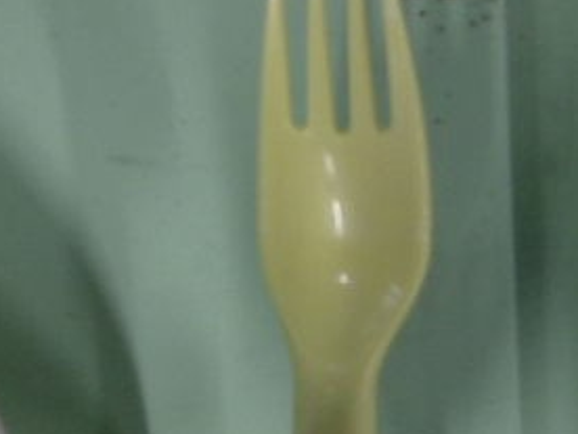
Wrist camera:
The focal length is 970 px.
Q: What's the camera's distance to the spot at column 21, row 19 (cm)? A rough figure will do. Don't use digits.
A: Seventeen centimetres.
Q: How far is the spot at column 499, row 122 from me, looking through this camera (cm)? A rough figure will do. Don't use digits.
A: Eighteen centimetres.
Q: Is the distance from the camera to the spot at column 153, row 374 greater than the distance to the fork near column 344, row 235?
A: Yes.
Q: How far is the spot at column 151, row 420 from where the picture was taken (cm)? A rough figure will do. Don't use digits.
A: Eighteen centimetres.
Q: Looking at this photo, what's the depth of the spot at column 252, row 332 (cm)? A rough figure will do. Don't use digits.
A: Eighteen centimetres.
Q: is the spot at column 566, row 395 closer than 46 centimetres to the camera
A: Yes.
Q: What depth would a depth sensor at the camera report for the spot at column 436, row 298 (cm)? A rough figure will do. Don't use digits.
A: Eighteen centimetres.
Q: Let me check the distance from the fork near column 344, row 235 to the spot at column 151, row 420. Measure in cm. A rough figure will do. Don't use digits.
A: Six centimetres.
